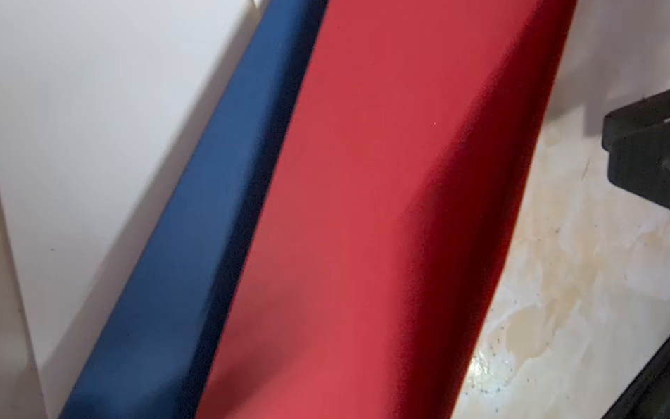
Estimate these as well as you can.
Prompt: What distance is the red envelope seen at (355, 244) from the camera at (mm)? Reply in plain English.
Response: Relative to the camera, the red envelope seen at (355, 244) sits at a depth of 138 millimeters.

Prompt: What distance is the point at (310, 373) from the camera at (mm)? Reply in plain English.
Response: Relative to the camera, the point at (310, 373) sits at a depth of 135 millimeters.

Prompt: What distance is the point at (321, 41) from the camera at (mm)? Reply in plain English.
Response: Relative to the camera, the point at (321, 41) sits at a depth of 123 millimeters.

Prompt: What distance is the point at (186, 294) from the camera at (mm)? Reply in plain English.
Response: Relative to the camera, the point at (186, 294) sits at a depth of 109 millimeters.

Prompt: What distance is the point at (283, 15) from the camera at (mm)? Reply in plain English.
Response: Relative to the camera, the point at (283, 15) sits at a depth of 117 millimeters.

